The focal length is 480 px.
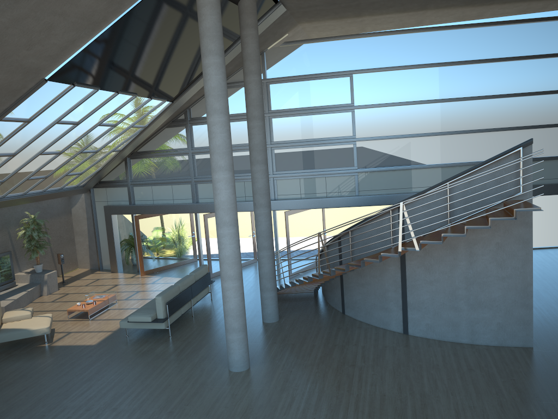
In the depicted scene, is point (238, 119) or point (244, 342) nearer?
point (244, 342)

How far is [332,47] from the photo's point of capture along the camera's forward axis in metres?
13.5

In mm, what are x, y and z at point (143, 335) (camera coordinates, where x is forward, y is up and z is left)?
(10371, -2707, 2918)

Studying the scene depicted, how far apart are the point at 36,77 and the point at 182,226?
8986 millimetres

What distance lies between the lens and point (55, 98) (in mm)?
9207

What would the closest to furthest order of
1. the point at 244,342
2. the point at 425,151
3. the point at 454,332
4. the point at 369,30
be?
the point at 244,342
the point at 454,332
the point at 425,151
the point at 369,30

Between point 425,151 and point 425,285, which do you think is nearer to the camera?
point 425,285

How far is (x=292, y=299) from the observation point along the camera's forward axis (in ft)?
39.7

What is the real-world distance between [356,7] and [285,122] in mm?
3598

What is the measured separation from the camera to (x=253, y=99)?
10.00m

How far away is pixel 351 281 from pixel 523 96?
7.43 metres

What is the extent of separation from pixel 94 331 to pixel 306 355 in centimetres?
507

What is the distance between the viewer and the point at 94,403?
762cm

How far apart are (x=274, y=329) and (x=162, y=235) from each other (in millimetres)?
7234

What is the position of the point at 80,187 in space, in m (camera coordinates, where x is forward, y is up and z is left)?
(15.67, 0.72, 6.42)

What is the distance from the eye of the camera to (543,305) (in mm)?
10497

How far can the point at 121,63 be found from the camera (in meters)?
9.38

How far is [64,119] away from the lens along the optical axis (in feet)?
33.8

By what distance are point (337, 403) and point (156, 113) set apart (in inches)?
367

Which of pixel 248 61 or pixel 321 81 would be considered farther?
pixel 321 81

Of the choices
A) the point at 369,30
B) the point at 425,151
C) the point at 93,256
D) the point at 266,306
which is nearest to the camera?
the point at 266,306

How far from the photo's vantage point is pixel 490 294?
855 cm

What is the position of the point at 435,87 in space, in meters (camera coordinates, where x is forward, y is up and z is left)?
(13.29, 3.35, -4.29)
